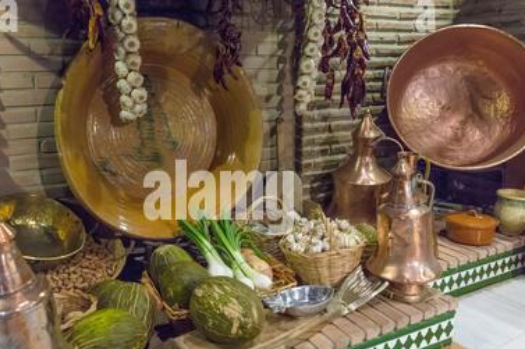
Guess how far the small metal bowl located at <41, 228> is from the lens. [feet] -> 5.8
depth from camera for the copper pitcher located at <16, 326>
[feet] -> 4.1
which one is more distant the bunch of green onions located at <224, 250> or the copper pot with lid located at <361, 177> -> copper pot with lid
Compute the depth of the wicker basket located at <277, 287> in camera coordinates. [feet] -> 5.8
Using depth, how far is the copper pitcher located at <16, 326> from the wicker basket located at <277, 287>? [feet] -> 2.6
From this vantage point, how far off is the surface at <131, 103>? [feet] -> 6.0
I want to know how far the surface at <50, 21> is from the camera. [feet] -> 6.1
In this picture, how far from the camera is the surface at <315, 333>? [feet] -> 5.3
